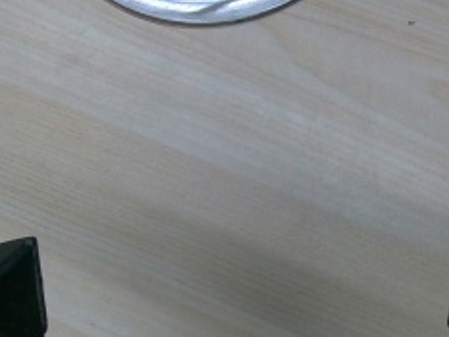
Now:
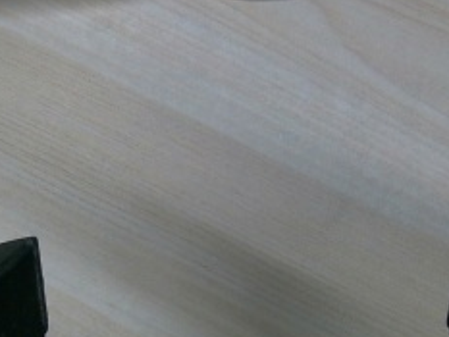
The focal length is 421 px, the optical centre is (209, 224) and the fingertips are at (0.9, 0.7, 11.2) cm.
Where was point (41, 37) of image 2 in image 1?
[14, 77]
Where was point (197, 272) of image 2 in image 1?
[172, 286]
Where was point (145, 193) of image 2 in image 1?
[118, 215]
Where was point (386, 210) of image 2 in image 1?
[347, 214]
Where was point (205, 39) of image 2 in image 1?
[165, 67]
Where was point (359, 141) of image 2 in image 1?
[316, 150]
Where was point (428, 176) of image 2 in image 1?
[385, 178]
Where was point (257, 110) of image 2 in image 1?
[218, 129]
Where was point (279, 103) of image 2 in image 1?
[238, 121]
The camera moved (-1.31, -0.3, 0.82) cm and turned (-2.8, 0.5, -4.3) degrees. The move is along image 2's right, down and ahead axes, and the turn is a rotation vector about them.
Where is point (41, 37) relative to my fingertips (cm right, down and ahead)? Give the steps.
Same point in image 1: (14, 77)
Lens distortion: small
Corrected for the turn = (14, 77) rotated by (2.8, -0.5, 4.3) degrees = (18, 38)
Shift in x = 18 − 41 = -23 px
Pixels from centre = 18 − 209 = -191 px
Depth = (focal length × move right − pixels from centre × move ahead) ÷ shift = (421 × (-1.31) − (-191) × 0.82) ÷ (-23) = (-551.51 − (-156.62)) ÷ (-23) = -394.89 ÷ (-23) = 17.2 cm
Right of the camera = (x − centre x) × depth ÷ focal length = (41 − 209) × 17.2 ÷ 421 = -6.9 cm
Down from the camera = (y − centre y) × depth ÷ focal length = (37 − 224) × 17.2 ÷ 421 = -7.6 cm
Offset = (right, down, depth) − fingertips = (-6.9, -7.6, 17.2) − (0.9, 0.7, 11.2) = (-7.8, -8.3, 6.0) cm
If I closed now, would that point be between the fingertips? no
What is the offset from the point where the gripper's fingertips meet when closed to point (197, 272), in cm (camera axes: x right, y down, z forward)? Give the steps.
Same point in image 1: (172, 286)
Lens distortion: small
Corrected for the turn = (172, 286) rotated by (2.8, -0.5, 4.3) degrees = (165, 262)
Shift in x = 165 − 197 = -32 px
Pixels from centre = 165 − 209 = -44 px
Depth = (focal length × move right − pixels from centre × move ahead) ÷ shift = (421 × (-1.31) − (-44) × 0.82) ÷ (-32) = (-551.51 − (-36.08)) ÷ (-32) = -515.43 ÷ (-32) = 16.1 cm
Right of the camera = (x − centre x) × depth ÷ focal length = (197 − 209) × 16.1 ÷ 421 = -0.5 cm
Down from the camera = (y − centre y) × depth ÷ focal length = (272 − 224) × 16.1 ÷ 421 = 1.8 cm
Offset = (right, down, depth) − fingertips = (-0.5, 1.8, 16.1) − (0.9, 0.7, 11.2) = (-1.4, 1.1, 4.9) cm
If I closed now, would that point be between the fingertips? no
